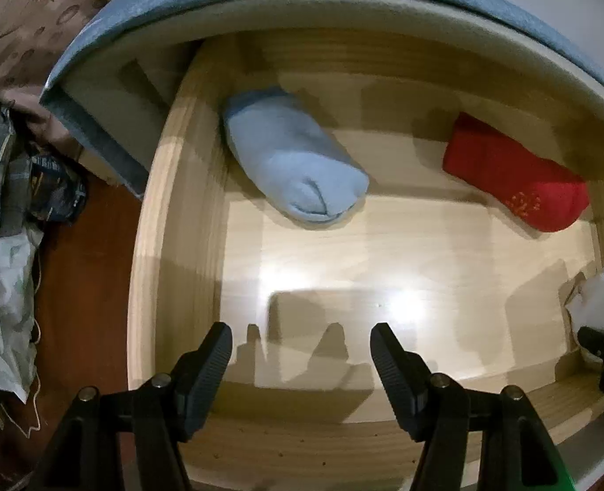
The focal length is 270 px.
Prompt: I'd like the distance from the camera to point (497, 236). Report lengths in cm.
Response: It's 17.1 centimeters away.

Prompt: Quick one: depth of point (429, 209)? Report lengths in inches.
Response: Around 7.0 inches.

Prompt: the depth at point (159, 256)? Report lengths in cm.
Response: Close to 10.4 centimeters.

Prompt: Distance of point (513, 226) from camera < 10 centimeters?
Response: No.

